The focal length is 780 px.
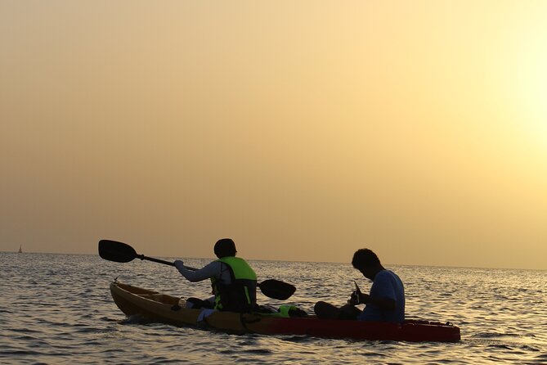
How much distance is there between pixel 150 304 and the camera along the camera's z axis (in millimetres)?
16453

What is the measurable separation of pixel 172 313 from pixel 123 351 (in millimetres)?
3023

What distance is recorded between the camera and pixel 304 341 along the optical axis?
14000 millimetres

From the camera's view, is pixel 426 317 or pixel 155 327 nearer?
pixel 155 327

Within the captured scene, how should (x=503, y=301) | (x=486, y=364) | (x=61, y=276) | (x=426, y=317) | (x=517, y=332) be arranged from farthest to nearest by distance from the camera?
(x=61, y=276) > (x=503, y=301) > (x=426, y=317) > (x=517, y=332) > (x=486, y=364)

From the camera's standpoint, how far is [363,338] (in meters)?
13.9

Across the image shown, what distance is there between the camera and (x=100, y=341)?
1376cm

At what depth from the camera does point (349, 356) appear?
41.3 feet

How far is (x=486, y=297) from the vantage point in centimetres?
3769

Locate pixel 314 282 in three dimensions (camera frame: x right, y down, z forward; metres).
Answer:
(2.68, 6.58, 50.91)

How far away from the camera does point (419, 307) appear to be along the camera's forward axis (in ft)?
86.7

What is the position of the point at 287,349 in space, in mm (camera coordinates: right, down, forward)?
(236, 2830, 13188)

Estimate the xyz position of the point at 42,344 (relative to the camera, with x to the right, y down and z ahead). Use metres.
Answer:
(-3.94, 2.76, 13.20)

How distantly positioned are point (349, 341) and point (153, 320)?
4.62 m

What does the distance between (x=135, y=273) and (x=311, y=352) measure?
4930cm

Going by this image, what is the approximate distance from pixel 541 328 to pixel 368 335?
7505 millimetres

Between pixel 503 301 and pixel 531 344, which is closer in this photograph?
pixel 531 344

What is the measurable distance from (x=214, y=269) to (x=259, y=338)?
1516mm

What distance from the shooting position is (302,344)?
13.6 metres

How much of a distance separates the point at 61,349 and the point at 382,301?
5.40 meters

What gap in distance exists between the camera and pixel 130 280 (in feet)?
149

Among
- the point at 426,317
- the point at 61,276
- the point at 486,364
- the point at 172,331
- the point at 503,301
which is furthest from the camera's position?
the point at 61,276

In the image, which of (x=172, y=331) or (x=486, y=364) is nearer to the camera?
(x=486, y=364)
